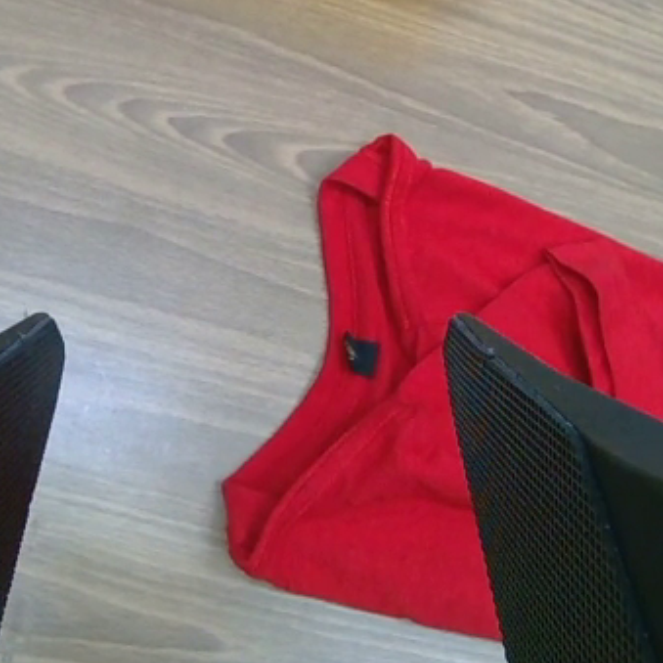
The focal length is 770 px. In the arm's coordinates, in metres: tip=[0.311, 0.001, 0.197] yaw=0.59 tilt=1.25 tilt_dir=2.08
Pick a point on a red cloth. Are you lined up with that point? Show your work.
Red cloth: at (347, 509)
Going straight down, the gripper lands at: (163, 436)
Gap right in the picture ≈ 0.075 m
Gap up in the picture ≈ -0.028 m
Picture right, in the arm's axes = (cos(yaw), sin(yaw)) = (cos(0.59), sin(0.59)) = (0.831, 0.556)
Picture up, in the arm's axes = (-sin(yaw), cos(yaw)) = (-0.556, 0.831)
Move = gap right × picture right + gap up × picture up = 0.075 × (0.831, 0.556) + (-0.028) × (-0.556, 0.831) = (0.078, 0.018) m
Goal = tip + move = (0.311, 0.001) + (0.078, 0.018) = (0.389, 0.019) m
Length of the move = √(0.078² + 0.018²) = 0.080 m
Lined up (within 0.02 m)? 0.080 ≥ 0.02, so no
